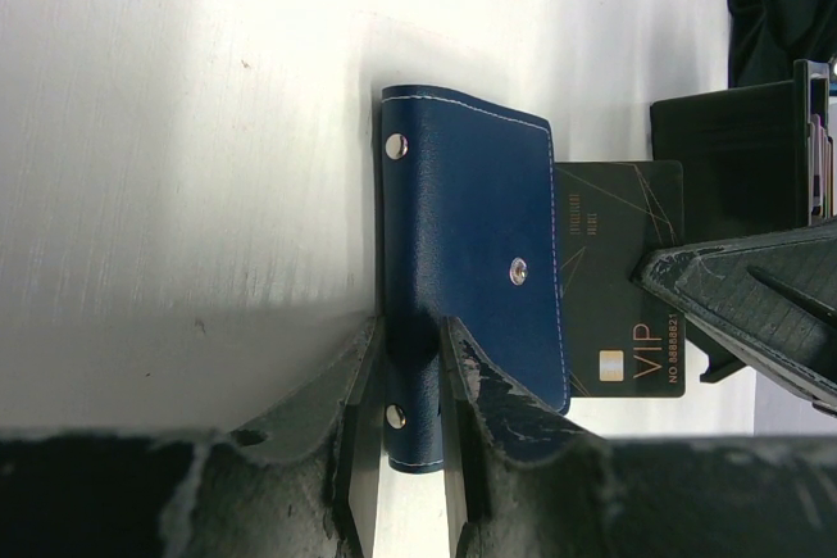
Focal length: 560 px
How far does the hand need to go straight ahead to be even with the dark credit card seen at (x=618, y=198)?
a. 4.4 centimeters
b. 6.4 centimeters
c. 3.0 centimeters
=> b. 6.4 centimeters
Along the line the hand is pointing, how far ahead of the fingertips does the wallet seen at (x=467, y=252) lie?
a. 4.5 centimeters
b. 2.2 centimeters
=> b. 2.2 centimeters
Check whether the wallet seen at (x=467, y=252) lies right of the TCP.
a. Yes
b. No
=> a. Yes
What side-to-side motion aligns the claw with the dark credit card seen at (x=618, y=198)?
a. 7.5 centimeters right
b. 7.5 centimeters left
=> a. 7.5 centimeters right
